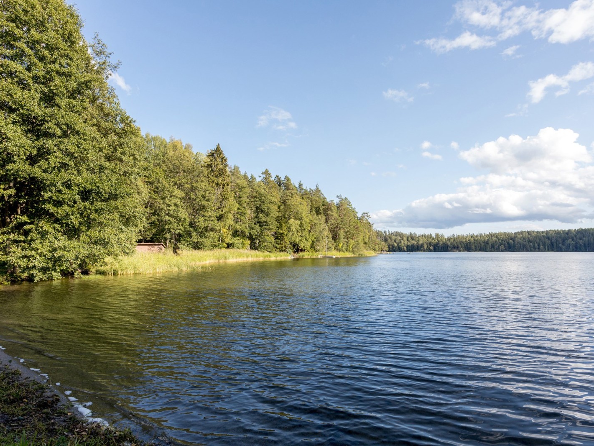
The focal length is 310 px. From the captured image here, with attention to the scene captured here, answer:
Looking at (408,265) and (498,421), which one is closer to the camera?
(498,421)

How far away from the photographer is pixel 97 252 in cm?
3145

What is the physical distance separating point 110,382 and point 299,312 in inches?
512

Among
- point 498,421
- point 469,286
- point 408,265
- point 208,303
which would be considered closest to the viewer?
point 498,421

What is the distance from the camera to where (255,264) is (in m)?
69.8

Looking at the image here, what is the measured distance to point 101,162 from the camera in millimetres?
31291

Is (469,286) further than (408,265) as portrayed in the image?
No

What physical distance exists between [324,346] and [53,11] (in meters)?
36.5

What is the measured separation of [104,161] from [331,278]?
30.4m

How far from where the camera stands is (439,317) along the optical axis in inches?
794

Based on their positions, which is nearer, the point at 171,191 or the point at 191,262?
the point at 191,262

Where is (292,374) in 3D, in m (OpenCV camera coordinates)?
(-0.17, 5.24, 10.87)

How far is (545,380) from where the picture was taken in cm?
1075

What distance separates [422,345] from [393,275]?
123 ft

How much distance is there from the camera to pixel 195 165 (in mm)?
79252

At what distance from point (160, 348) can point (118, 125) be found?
3330cm

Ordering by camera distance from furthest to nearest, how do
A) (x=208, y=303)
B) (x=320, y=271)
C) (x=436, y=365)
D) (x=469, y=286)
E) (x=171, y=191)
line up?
(x=171, y=191)
(x=320, y=271)
(x=469, y=286)
(x=208, y=303)
(x=436, y=365)

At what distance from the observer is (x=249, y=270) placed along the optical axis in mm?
51402

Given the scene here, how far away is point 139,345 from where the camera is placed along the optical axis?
44.0 ft

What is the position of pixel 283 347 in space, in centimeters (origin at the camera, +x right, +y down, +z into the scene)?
(-62, 546, 1373)

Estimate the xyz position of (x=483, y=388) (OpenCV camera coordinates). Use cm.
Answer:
(590, 523, 1001)

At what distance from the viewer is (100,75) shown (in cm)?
3548

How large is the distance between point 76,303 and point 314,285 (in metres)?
22.3
